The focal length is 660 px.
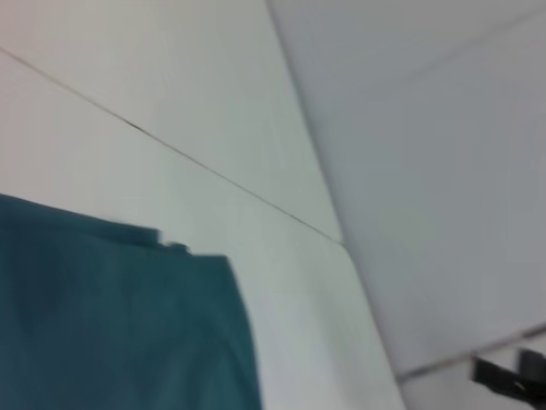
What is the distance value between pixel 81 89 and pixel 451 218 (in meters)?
0.547

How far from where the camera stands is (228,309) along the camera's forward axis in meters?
0.494

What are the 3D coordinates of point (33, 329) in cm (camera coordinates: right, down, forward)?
(-11.2, 5.8, 30.8)

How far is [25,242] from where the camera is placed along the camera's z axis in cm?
33.1

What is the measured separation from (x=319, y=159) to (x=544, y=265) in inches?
12.97

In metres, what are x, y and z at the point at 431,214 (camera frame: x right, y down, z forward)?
(0.205, 0.013, 0.866)

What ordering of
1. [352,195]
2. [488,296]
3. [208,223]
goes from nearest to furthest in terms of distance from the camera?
[208,223]
[488,296]
[352,195]

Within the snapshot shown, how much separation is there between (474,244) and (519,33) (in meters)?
0.276

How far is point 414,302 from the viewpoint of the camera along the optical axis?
85.0 cm

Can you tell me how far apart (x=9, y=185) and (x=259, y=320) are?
0.847 feet

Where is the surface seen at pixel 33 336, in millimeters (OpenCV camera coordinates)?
(-111, 61, 306)

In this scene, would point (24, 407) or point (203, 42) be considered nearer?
point (24, 407)

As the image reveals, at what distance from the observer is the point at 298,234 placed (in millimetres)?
733

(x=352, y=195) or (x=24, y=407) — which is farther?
(x=352, y=195)

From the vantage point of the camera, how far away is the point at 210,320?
0.464m

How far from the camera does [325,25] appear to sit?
100.5 centimetres

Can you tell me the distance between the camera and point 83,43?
479 millimetres

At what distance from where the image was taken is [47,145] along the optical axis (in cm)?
38.7

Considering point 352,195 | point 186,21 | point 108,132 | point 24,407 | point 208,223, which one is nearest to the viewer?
point 24,407

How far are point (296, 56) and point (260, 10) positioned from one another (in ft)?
0.284

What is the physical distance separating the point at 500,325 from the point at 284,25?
0.545 m

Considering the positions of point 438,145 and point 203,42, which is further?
point 438,145

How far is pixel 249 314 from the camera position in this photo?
52.8 cm
